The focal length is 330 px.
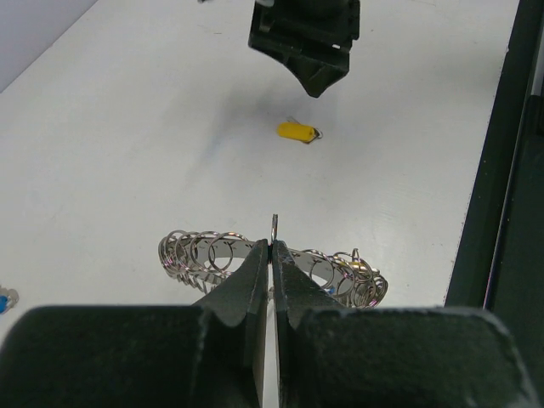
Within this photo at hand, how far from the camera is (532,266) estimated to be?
0.312 m

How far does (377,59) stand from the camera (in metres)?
0.465

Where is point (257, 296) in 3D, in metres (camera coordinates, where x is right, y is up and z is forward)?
(-0.004, -0.023, 0.087)

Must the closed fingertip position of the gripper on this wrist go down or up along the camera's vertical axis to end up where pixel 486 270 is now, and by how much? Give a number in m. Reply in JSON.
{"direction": "down", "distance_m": 0.043}

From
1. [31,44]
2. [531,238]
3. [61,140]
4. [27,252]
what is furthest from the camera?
[31,44]

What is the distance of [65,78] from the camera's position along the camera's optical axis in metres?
0.534

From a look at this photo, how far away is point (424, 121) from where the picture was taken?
0.406 meters

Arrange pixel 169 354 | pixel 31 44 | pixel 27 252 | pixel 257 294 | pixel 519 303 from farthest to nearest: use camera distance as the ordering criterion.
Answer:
pixel 31 44 > pixel 27 252 > pixel 519 303 > pixel 257 294 > pixel 169 354

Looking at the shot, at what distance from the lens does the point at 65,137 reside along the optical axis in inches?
18.62

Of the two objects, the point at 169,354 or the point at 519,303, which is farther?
the point at 519,303

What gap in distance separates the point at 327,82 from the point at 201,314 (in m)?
0.363

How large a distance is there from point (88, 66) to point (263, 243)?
0.559 m

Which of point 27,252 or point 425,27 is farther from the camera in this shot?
point 425,27

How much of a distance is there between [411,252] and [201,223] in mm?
227

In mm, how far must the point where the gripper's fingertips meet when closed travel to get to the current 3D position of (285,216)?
222

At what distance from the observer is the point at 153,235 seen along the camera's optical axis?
1.250 ft

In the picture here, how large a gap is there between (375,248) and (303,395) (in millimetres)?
317

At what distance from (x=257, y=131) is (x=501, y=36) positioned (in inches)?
14.34

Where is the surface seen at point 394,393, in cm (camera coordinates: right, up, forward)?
(1.1, -1.6, 2.9)

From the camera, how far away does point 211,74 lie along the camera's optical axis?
496mm

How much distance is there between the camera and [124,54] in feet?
1.788

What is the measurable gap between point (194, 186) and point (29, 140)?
27.8 cm

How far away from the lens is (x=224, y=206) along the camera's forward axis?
38.7cm

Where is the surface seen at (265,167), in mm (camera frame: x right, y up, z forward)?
(-10, 51, 405)

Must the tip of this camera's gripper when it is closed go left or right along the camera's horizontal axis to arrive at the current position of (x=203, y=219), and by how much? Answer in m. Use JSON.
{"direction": "left", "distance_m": 0.079}

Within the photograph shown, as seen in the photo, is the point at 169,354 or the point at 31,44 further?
the point at 31,44

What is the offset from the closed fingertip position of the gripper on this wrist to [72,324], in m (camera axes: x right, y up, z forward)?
(-0.018, 0.006, -0.117)
